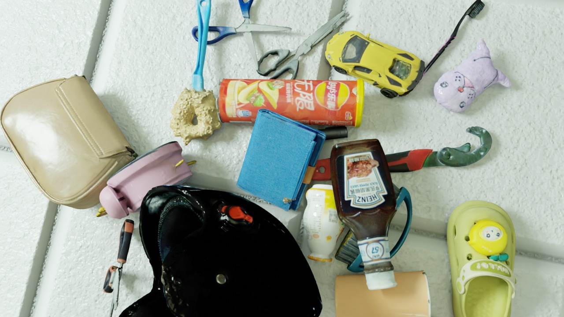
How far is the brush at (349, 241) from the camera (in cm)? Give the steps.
Edges: (338, 260), (408, 191)
Actual span parallel to the image plane ≈ 14.2 cm
Span in the image = √((408 − 338)² + (260 − 191)²) = 98 px
Focal length ≈ 400 px
Depth = focal length × actual span ÷ span in the image = 400 × 14.2 ÷ 98 = 58.0 cm
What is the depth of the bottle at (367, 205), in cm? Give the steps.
Edges: (355, 140), (381, 289)
Actual span parallel to the image plane ≈ 20.1 cm
Span in the image = √((381 − 355)² + (289 − 140)²) = 151 px
Depth = focal length × actual span ÷ span in the image = 400 × 20.1 ÷ 151 = 53.2 cm
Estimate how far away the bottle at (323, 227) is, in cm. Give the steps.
Edges: (316, 183), (329, 261)
Actual span parallel to the image plane ≈ 11.5 cm
Span in the image = √((329 − 316)² + (261 − 183)²) = 79 px
Depth = focal length × actual span ÷ span in the image = 400 × 11.5 ÷ 79 = 58.2 cm
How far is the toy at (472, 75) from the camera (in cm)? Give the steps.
Edges: (436, 99), (492, 63)
Actual span parallel to the image plane ≈ 10.0 cm
Span in the image = √((492 − 436)² + (99 − 63)²) = 67 px
Depth = focal length × actual span ÷ span in the image = 400 × 10.0 ÷ 67 = 59.7 cm
